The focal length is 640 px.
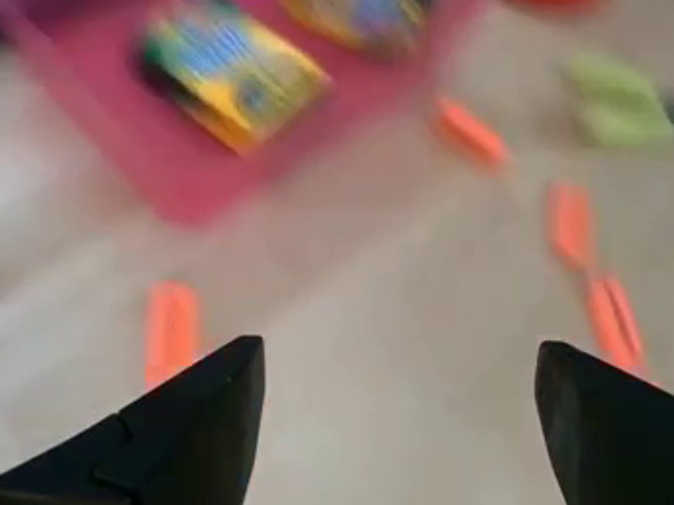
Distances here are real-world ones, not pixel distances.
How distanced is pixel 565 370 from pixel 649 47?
0.543 m

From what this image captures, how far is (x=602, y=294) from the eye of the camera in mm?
403

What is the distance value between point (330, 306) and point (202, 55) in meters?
0.172

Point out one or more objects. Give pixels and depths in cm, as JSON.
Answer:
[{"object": "stick", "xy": [173, 327], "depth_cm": 32.5}]

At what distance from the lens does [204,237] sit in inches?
14.25

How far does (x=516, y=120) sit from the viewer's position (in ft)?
1.522

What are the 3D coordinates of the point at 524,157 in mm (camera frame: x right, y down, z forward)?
(132, -67, 448)

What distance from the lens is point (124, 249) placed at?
348 millimetres

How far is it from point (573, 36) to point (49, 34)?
0.400 meters

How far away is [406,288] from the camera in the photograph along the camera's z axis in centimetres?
37.7

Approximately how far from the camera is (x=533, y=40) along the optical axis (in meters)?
0.510

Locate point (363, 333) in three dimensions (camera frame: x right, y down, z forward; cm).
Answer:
(1.5, 4.6, 35.7)

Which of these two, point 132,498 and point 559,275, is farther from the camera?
point 559,275

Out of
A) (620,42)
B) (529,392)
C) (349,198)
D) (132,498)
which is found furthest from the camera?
(620,42)

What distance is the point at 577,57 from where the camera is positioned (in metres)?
0.514

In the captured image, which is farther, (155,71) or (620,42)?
(620,42)

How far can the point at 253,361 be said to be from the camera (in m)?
0.096

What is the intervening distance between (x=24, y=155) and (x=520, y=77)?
352 millimetres
